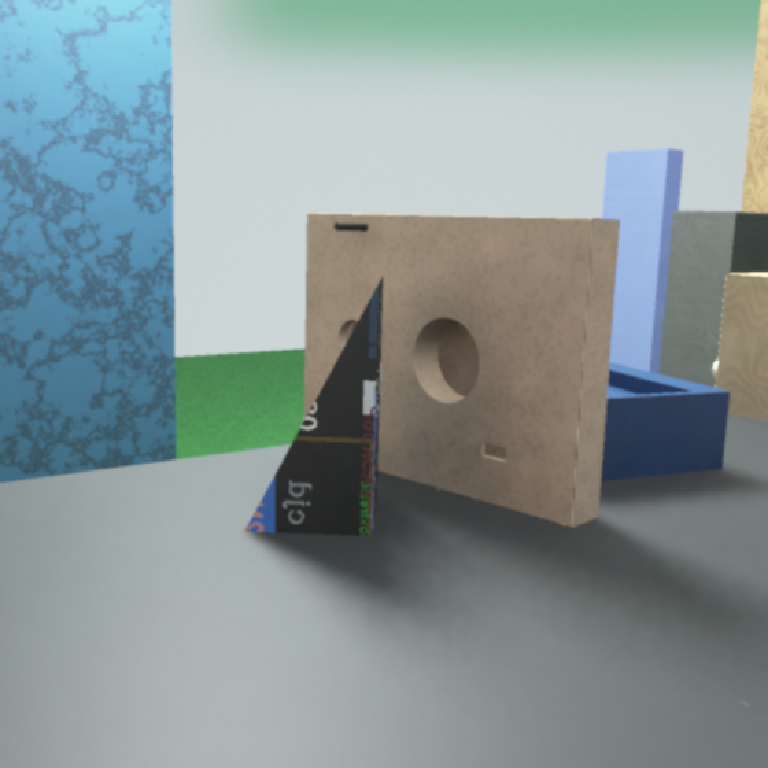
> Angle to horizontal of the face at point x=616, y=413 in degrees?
roughly 90°
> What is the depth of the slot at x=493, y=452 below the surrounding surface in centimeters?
roughly 0.3 centimetres
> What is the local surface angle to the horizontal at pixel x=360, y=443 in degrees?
roughly 90°
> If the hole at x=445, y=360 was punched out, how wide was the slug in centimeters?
roughly 4.5 centimetres
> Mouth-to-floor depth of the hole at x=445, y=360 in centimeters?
roughly 2.1 centimetres
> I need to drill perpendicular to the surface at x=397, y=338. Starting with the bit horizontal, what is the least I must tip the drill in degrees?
roughly 0°
